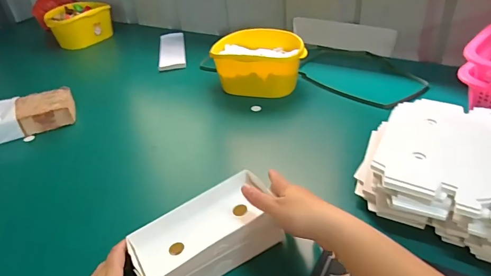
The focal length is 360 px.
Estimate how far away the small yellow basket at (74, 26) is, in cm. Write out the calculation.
Endpoints: (44, 22), (112, 22)
Physical span ≈ 23.5 cm
Span in the image = 112 - 44 = 68 px
Distance = focal length * physical span / span in the image = 360 * 23.5 / 68 = 124.4 cm
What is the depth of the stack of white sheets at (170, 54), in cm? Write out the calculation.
Endpoints: (172, 32), (172, 70)
Physical span ≈ 11.7 cm
Span in the image = 70 - 32 = 38 px
Distance = focal length * physical span / span in the image = 360 * 11.7 / 38 = 110.8 cm
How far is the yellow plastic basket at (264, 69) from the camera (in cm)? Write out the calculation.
Endpoints: (209, 54), (307, 54)
Physical span ≈ 23.7 cm
Span in the image = 307 - 209 = 98 px
Distance = focal length * physical span / span in the image = 360 * 23.7 / 98 = 87.1 cm
